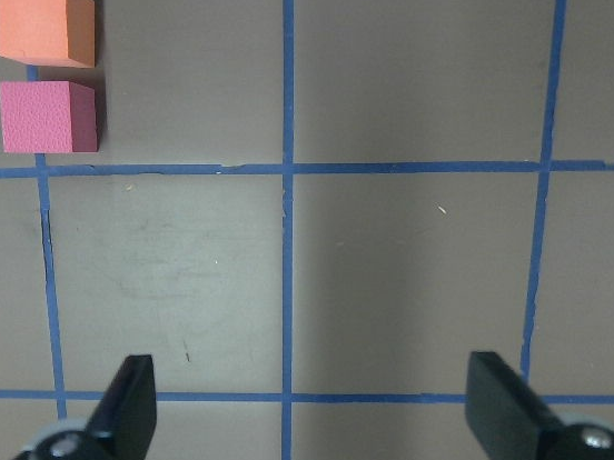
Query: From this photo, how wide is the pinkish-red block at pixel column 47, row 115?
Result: 7.8 centimetres.
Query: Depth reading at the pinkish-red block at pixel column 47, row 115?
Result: 43.9 centimetres.
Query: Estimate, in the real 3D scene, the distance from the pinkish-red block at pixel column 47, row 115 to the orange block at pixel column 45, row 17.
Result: 7.8 centimetres.
